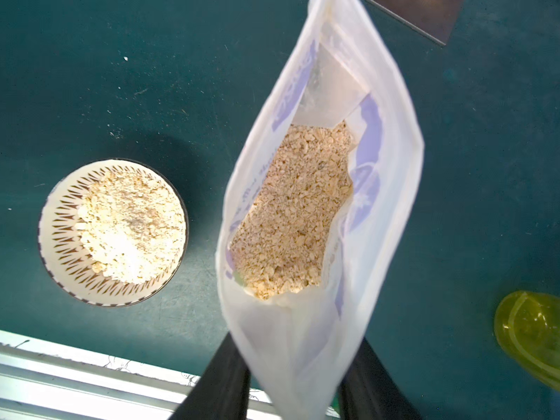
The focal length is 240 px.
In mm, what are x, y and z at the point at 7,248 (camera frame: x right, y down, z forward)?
(-270, 35, 242)

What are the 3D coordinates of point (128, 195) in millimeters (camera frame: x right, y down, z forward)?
(-136, -13, 215)

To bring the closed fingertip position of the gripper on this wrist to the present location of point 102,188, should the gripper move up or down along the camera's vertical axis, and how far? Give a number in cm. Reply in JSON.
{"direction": "up", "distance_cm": 6.5}

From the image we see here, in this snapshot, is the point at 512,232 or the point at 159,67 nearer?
the point at 159,67

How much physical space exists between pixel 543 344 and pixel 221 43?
47.5cm

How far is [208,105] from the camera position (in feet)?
0.850

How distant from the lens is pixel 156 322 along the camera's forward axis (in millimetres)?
258

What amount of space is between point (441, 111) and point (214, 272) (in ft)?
1.088

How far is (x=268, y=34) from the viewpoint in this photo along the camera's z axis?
26.5cm

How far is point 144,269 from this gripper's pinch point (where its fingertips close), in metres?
0.173

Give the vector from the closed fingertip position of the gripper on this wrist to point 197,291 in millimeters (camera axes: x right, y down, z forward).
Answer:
(-92, 35, 165)

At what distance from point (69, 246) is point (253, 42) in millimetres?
262

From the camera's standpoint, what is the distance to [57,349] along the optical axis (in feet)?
0.814

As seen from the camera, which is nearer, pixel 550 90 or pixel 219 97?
pixel 219 97

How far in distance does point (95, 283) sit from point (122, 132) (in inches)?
5.61

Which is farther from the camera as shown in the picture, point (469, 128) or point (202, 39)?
point (469, 128)

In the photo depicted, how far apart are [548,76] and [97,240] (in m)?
0.576

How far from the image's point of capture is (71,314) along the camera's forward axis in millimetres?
249

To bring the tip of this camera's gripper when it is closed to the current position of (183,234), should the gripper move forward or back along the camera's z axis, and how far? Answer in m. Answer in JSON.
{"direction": "forward", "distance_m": 0.117}

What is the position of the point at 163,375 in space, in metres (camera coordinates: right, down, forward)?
(-0.123, 0.164, 0.260)

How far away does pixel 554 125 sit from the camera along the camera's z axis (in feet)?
1.011

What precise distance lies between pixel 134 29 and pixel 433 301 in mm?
452

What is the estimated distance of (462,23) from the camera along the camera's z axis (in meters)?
0.291

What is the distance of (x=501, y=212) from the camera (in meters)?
0.301

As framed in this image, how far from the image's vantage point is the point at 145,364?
0.845ft
